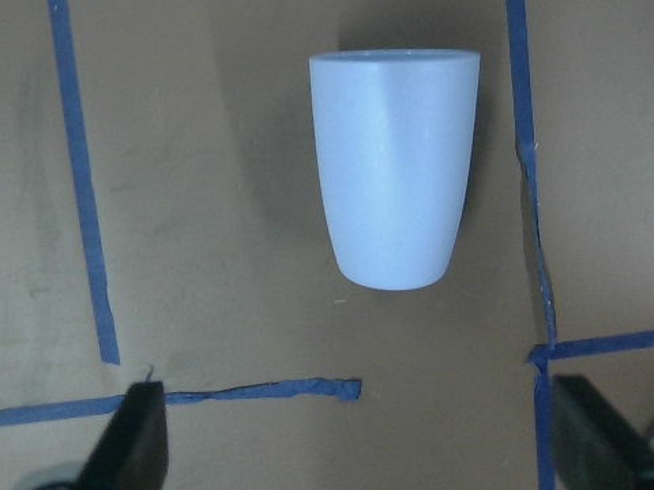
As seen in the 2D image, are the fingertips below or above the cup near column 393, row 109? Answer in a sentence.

The fingertips appear below the cup near column 393, row 109 in the 2D image.

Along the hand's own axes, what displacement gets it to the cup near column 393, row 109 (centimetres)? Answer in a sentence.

Move 2 cm right, 7 cm up and 12 cm forward.

